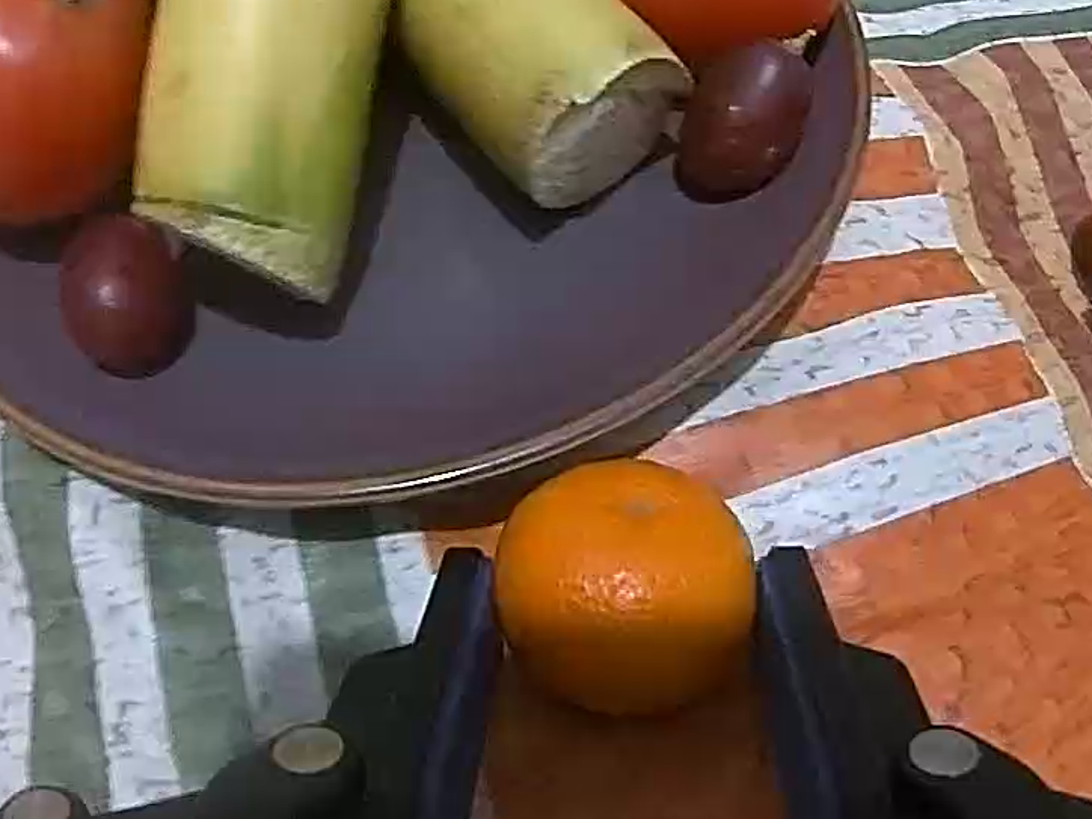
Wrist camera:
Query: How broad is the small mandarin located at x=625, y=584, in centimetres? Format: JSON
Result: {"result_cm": 3.2}
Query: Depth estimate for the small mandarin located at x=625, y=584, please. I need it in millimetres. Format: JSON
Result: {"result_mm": 107}
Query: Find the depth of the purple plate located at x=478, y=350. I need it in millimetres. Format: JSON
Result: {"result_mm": 145}
